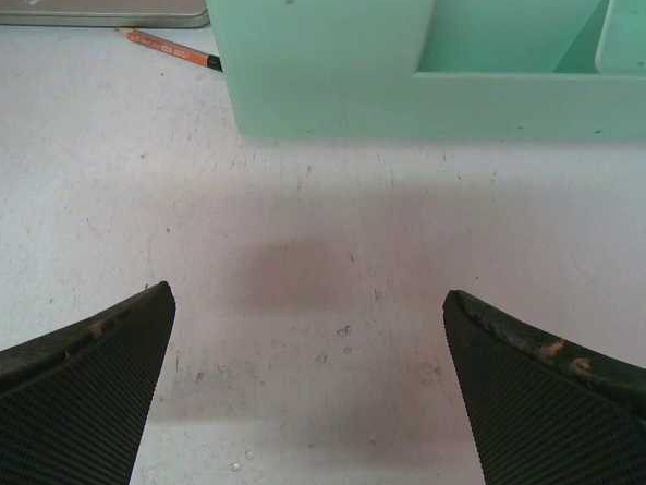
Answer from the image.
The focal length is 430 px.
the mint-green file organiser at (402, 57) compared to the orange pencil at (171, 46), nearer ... The mint-green file organiser.
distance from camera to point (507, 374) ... 103 millimetres.
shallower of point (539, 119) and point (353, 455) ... Point (353, 455).
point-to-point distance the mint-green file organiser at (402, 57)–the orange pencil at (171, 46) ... 145 millimetres.
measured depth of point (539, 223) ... 210 millimetres.
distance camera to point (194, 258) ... 197 millimetres.
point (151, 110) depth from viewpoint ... 233 millimetres.
